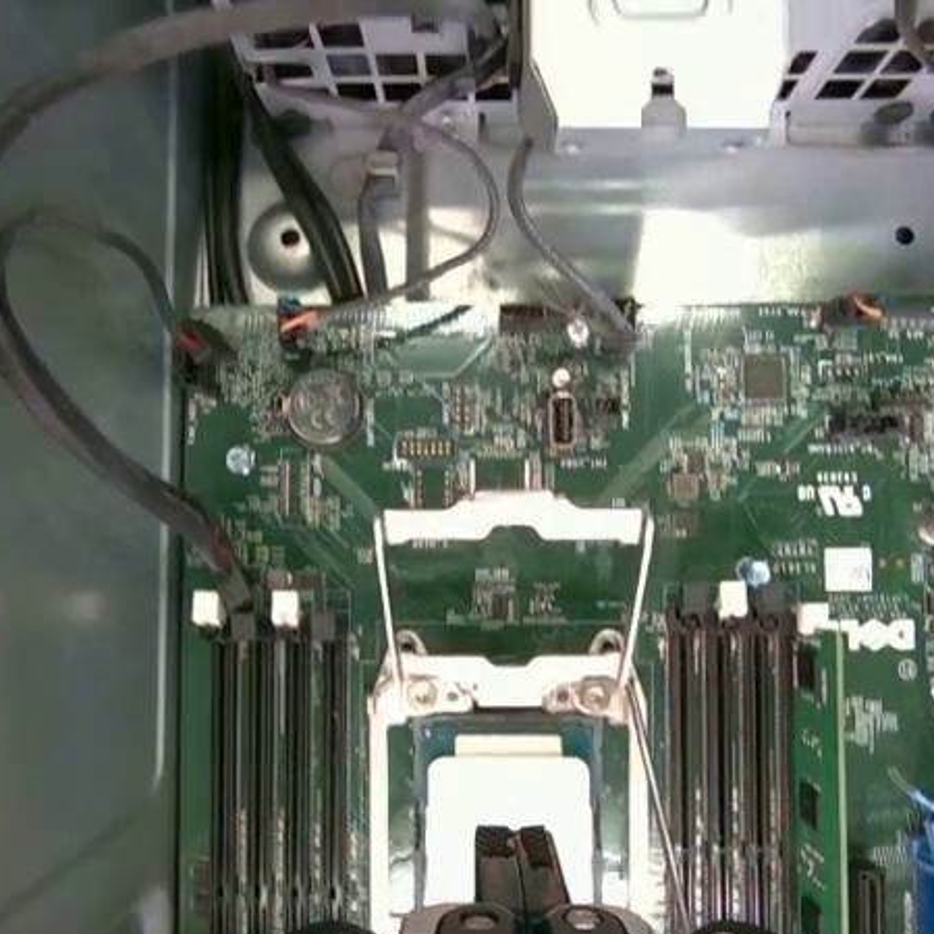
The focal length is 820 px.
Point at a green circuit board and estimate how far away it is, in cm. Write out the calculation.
Position in the image: (795, 447)
Opposite edges: (657, 929), (664, 313)
Size in pixels = sqrt((664 - 657)^2 + (929 - 313)^2) = 616 px
Physical size: about 16.8 cm
Distance = focal length * physical size / size in pixels = 820 * 16.8 / 616 = 22.4 cm
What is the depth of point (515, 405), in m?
0.229
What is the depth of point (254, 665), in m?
0.222
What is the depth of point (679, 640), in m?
0.220
